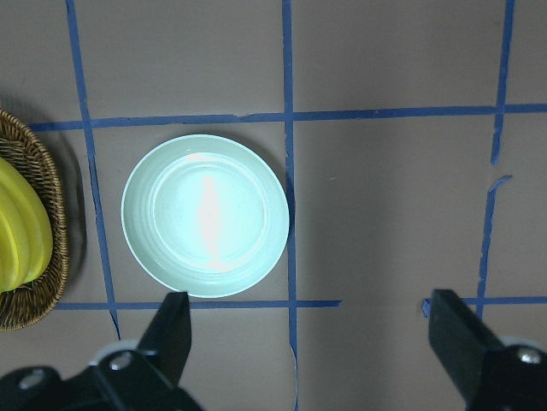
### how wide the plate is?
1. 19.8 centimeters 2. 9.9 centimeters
1. 19.8 centimeters

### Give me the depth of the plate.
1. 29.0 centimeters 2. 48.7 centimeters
2. 48.7 centimeters

